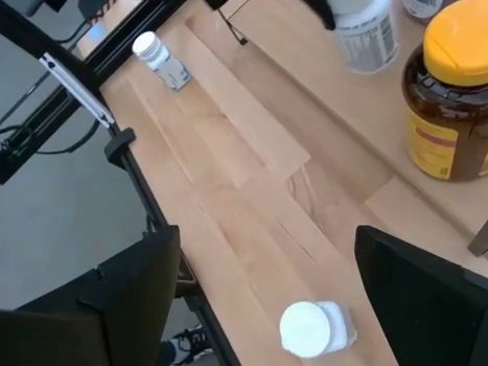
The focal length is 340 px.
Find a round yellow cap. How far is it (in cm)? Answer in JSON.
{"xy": [478, 36], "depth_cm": 17.1}
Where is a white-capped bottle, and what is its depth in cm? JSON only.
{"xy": [364, 30], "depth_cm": 26.0}
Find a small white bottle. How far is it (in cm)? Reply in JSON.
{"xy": [150, 50], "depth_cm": 46.7}
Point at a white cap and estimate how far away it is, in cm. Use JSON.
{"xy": [303, 322], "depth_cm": 25.2}
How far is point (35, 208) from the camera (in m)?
2.074
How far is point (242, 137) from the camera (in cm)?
44.3
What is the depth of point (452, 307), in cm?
6.6
